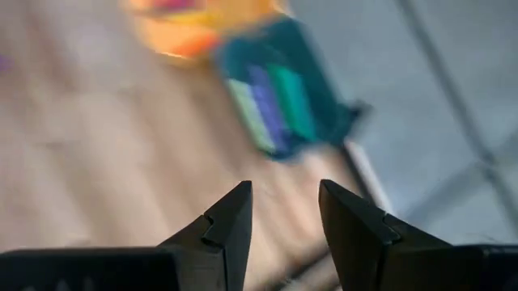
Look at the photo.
What is the forward (approach-axis) distance from the jaw tips to the purple marker at x=265, y=97? Round it. Use a full sentence. Answer: In the pointing direction, the distance still to close between the jaws and the purple marker at x=265, y=97 is 34 centimetres.
